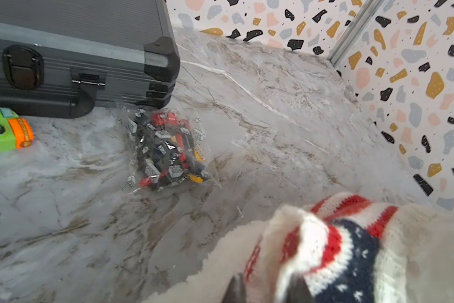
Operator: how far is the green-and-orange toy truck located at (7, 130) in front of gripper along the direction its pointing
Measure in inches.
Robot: That'd be 8.1in.
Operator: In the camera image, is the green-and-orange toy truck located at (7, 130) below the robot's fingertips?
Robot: No.
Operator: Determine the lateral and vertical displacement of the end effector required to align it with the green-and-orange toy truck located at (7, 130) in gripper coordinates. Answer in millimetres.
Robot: You'd move 267mm to the left and 44mm down.
